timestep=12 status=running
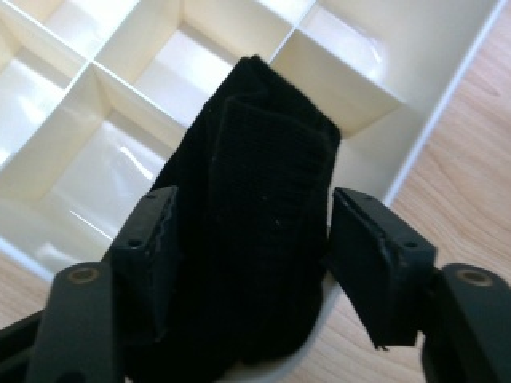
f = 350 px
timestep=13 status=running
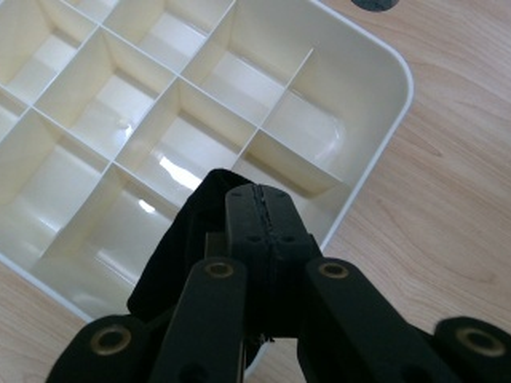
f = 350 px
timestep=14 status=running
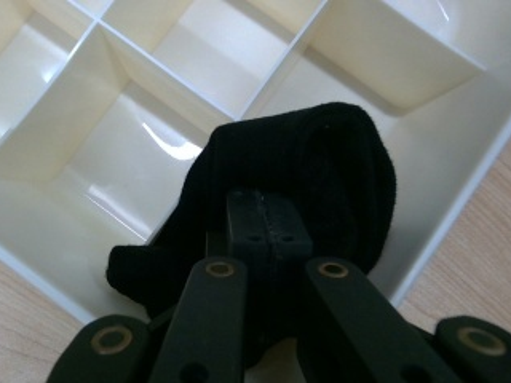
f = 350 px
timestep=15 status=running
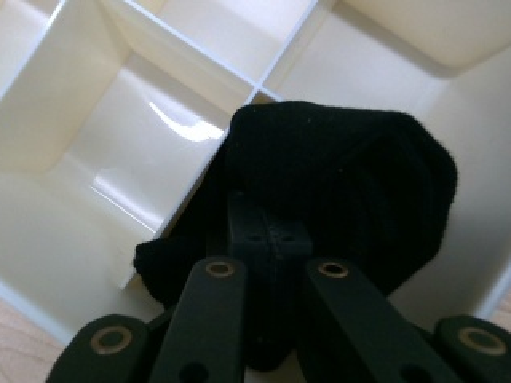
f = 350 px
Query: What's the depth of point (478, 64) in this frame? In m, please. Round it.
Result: Around 0.13 m.
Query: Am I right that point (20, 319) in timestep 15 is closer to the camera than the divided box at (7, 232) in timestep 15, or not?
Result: no
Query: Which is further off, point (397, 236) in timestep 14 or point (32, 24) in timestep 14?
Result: Point (32, 24) in timestep 14 lies farther out.
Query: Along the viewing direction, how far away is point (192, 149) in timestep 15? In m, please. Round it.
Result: Around 0.14 m.
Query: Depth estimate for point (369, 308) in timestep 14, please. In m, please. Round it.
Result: Depth: 0.06 m.
